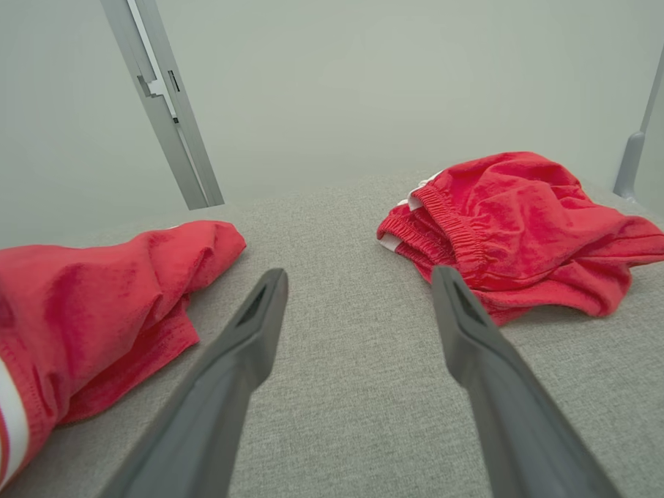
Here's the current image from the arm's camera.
Operator: At what distance from the camera does the post at (159, 97) appear? Measure in cm.
Robot: 64.7 cm
Operator: Can you see whether point (219, 21) or point (15, 316) is farther from the camera?
Robot: point (219, 21)
Operator: depth of point (82, 148)
Measure in cm.
Robot: 67.3 cm
